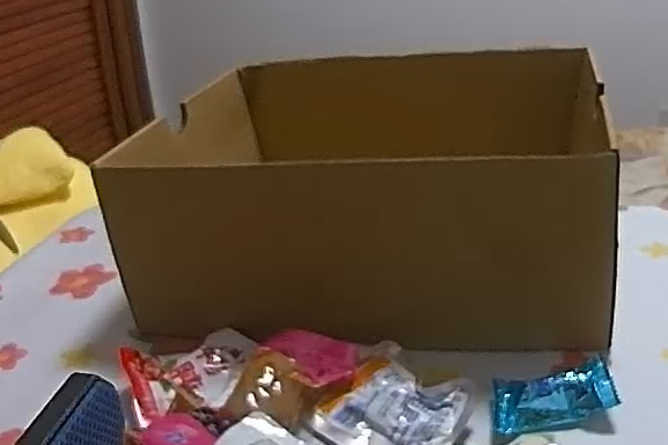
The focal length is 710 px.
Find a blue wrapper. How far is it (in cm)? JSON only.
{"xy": [549, 403], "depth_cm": 33.6}
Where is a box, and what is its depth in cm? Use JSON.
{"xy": [433, 199], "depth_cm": 36.5}
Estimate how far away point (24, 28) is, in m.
1.133
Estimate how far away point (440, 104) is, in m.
0.588
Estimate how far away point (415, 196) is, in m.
0.365
